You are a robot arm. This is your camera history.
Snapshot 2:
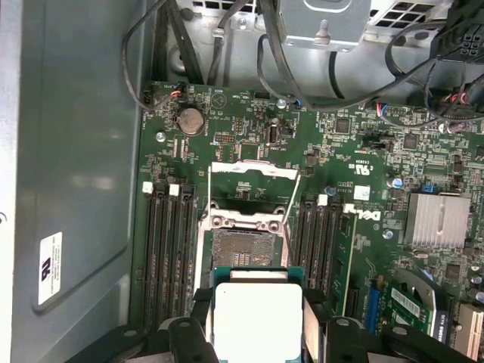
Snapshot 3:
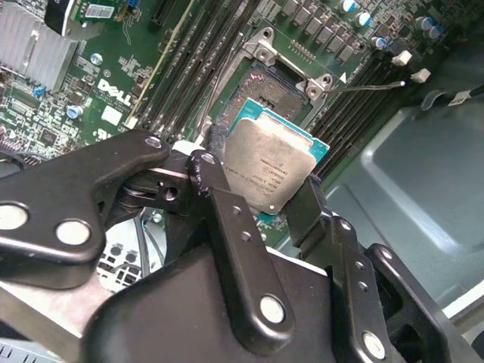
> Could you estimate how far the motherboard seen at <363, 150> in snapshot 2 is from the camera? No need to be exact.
25 centimetres.
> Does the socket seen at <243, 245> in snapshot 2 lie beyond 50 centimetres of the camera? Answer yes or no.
No.
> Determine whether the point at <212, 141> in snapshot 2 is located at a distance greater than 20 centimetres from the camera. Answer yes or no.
Yes.
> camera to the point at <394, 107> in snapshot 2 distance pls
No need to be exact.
25 centimetres.
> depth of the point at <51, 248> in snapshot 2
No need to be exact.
14 centimetres.
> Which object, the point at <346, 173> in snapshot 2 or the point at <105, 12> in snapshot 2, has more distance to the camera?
The point at <346, 173> in snapshot 2.
